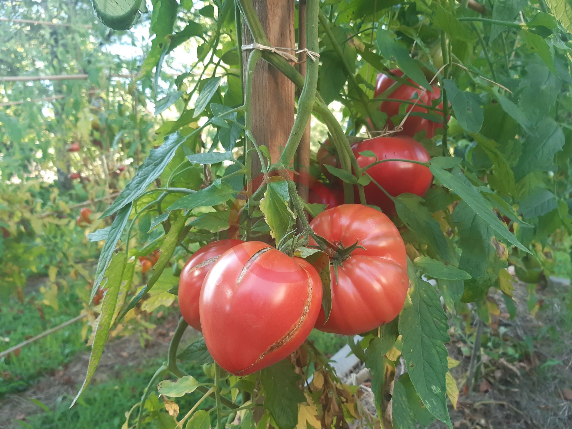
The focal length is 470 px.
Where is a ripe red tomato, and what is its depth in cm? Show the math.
Pixel: (258, 306)
Edge pixels: (221, 366), (289, 256)
Size in pixels = sqrt((289 - 221)**2 + (366 - 256)**2) = 129 px
Physical size ~ 9.1 cm
Depth = focal length * physical size / size in pixels = 470 * 9.1 / 129 = 33.2 cm
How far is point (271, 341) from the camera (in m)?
0.331
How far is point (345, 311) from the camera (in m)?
0.384
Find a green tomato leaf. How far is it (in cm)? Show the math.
Pixel: (105, 317)
Edge pixels: (71, 407), (122, 253)
Size in pixels = sqrt((122 - 71)**2 + (407 - 253)**2) = 162 px
Physical size ~ 13.6 cm
Depth = focal length * physical size / size in pixels = 470 * 13.6 / 162 = 39.5 cm
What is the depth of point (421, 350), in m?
0.399
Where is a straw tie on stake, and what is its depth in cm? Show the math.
Pixel: (282, 51)
Edge pixels: (242, 45), (319, 56)
Size in pixels = sqrt((319 - 242)**2 + (56 - 45)**2) = 78 px
Physical size ~ 7.0 cm
Depth = focal length * physical size / size in pixels = 470 * 7.0 / 78 = 42.2 cm
